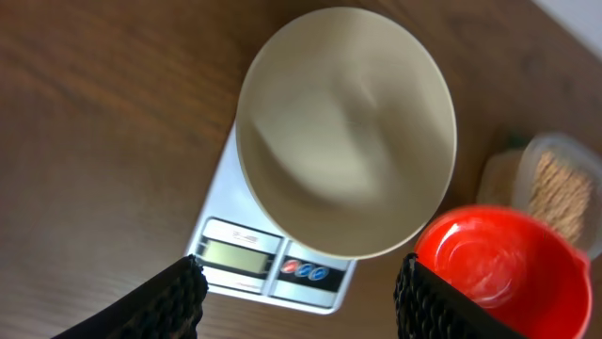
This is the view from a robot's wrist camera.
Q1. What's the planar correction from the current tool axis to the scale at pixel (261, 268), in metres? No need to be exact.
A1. 0.04 m left, then 0.12 m down

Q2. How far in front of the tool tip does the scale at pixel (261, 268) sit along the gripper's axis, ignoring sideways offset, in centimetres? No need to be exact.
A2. approx. 13 cm

